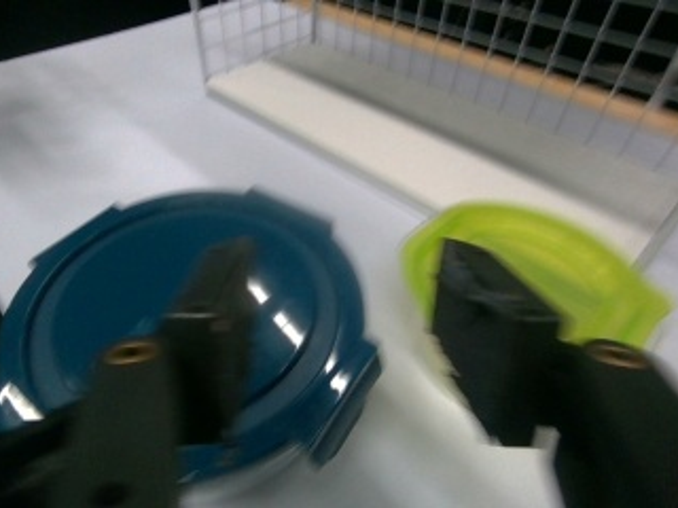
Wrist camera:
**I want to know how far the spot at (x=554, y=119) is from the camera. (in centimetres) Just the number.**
44

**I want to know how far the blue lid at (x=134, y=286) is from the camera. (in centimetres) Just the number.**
20

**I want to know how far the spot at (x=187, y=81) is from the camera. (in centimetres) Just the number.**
48

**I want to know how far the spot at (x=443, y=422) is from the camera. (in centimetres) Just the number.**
23

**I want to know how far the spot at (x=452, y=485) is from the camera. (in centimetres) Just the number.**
21

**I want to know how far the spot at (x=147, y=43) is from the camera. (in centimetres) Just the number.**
55

